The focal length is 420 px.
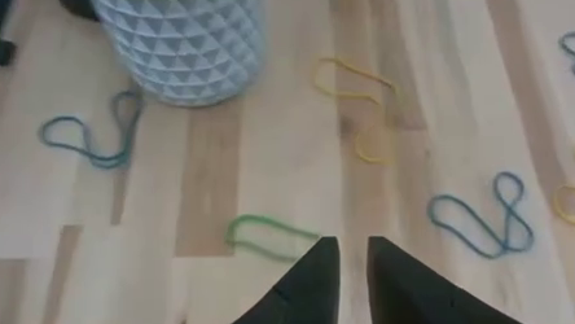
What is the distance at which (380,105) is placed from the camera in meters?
0.39

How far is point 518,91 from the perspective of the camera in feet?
1.32

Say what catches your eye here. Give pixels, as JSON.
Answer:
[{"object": "green band", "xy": [270, 236]}]

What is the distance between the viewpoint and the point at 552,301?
30.9 cm

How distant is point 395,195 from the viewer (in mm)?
351

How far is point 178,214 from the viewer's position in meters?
0.34

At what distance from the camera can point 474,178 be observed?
35.9cm

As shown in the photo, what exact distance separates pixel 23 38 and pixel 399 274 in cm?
46.4

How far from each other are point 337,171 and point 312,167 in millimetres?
21

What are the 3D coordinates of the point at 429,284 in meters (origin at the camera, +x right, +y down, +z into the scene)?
(0.026, 0.023, 0.075)

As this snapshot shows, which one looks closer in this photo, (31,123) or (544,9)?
(31,123)

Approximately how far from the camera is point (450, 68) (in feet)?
1.36

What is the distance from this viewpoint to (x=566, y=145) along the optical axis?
37.5 centimetres

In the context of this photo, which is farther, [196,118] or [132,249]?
[196,118]

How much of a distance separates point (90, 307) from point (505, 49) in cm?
44.9

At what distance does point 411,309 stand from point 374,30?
0.41m

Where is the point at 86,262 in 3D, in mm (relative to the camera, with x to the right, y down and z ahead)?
(-151, 76, 323)

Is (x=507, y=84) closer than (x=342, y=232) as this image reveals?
No
